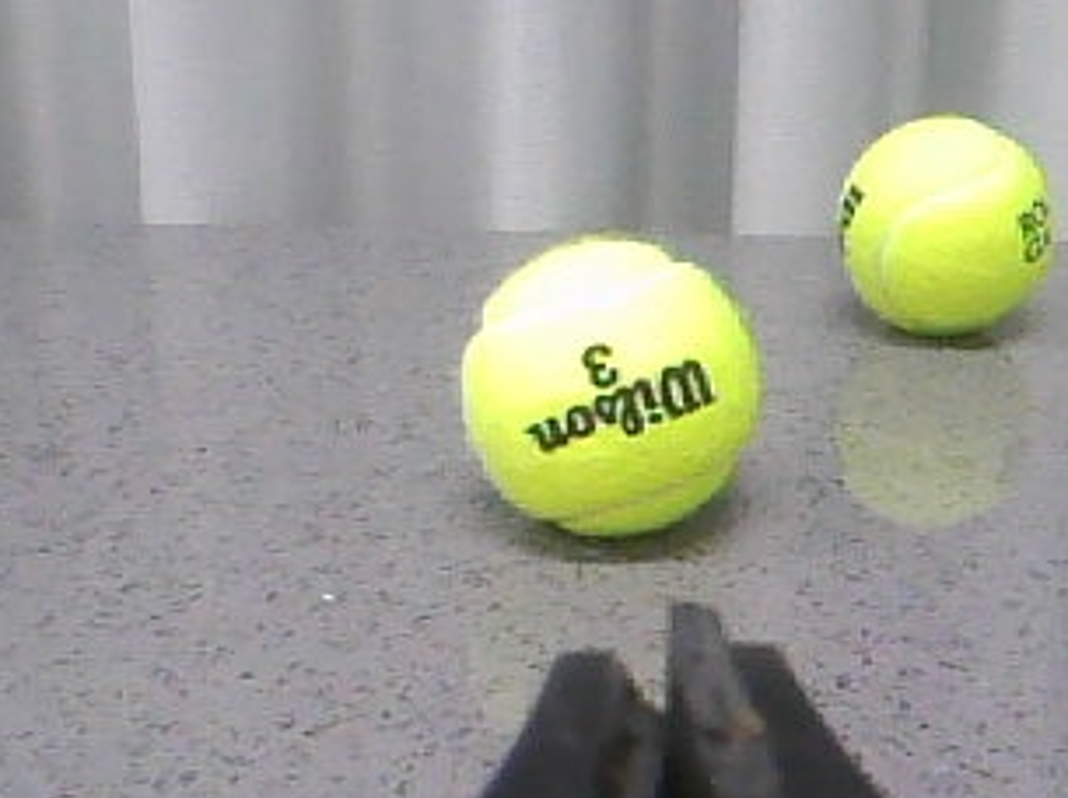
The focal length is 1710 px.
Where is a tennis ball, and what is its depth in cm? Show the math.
Pixel: (611, 379)
Edge pixels: (463, 386), (758, 386)
Span in pixels = 758 - 463 = 295 px
Physical span ≈ 6.5 cm
Depth = focal length × physical span / span in pixels = 1710 × 6.5 / 295 = 37.7 cm
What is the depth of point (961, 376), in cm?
51.2
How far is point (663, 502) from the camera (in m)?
0.379
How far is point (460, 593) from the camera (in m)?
0.369
